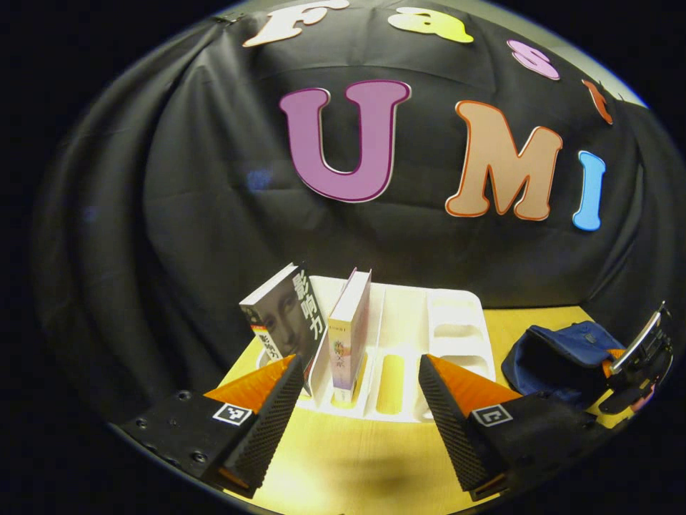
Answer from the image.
Say the depth of the white bookshelf at pixel column 450, row 314. In centimetres, please. Number only. Answer: 34.8
Say the depth of pixel column 394, row 97. In centimetres, please. Number only. Answer: 29.9
Say the depth of pixel column 321, row 153. In centimetres, please. Number only. Answer: 41.7
